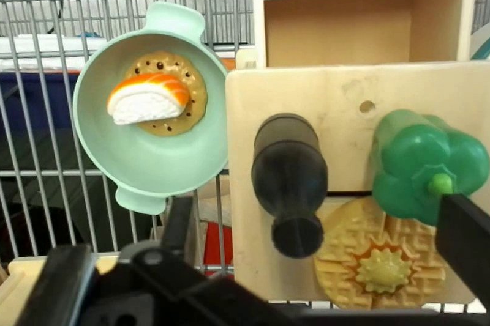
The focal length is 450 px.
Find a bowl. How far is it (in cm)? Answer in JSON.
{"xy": [146, 165], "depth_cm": 35.2}
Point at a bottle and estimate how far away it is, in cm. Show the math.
Pixel: (291, 171)
Endpoints: (252, 186), (327, 186)
Span in the image = 327 - 252 = 75 px
Physical span ≈ 3.1 cm
Depth = focal length × physical span / span in the image = 450 × 3.1 / 75 = 18.6 cm
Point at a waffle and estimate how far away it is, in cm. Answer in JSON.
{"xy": [378, 262], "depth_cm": 24.2}
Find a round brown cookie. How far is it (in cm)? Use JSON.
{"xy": [177, 119], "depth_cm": 34.5}
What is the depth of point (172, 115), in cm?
31.6
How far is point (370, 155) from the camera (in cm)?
24.9
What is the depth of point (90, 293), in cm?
10.4
